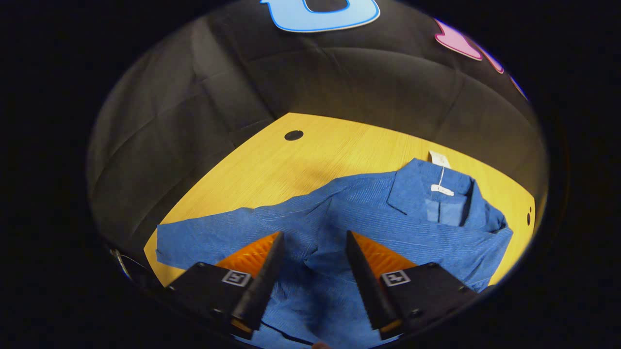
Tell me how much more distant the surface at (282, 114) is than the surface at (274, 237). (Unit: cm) 46.5 centimeters.
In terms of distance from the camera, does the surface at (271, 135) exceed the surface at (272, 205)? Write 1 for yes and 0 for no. 1
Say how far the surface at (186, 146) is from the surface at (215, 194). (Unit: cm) 56.6 centimeters.
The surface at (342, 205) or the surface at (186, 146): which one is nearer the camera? The surface at (342, 205).
